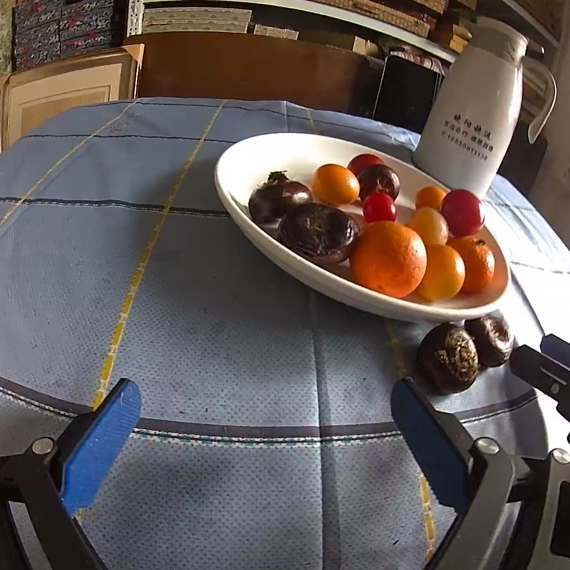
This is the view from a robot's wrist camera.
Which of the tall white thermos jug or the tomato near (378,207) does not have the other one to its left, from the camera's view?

the tomato

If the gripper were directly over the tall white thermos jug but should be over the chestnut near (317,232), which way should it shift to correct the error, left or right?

left

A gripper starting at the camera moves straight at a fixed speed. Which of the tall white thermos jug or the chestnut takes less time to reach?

the chestnut

